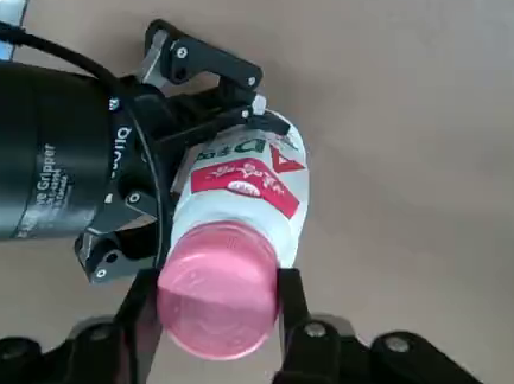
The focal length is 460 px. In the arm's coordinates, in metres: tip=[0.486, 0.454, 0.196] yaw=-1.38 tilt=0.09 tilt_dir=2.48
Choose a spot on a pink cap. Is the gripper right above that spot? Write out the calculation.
Pink cap: at (217, 287)
Going straight down, the gripper lands at: (222, 287)
Error right in the picture ≈ 0.002 m
Error up in the picture ≈ 0.009 m
Picture right, in the arm's axes = (cos(yaw), sin(yaw)) = (cos(-1.38), sin(-1.38)) = (0.190, -0.982)
Picture up, in the arm's axes = (-sin(yaw), cos(yaw)) = (0.982, 0.190)
Move = error right * picture right + error up * picture up = 0.002 * (0.190, -0.982) + 0.009 * (0.982, 0.190) = (0.009, 0.000) m
New position = tip + move = (0.486, 0.454) + (0.009, 0.000) = (0.495, 0.454) m
Length of the move = sqrt(0.009^2 + 0.000^2) = 0.009 m
Lined up (within 0.02 m)? 0.009 < 0.02, so yes
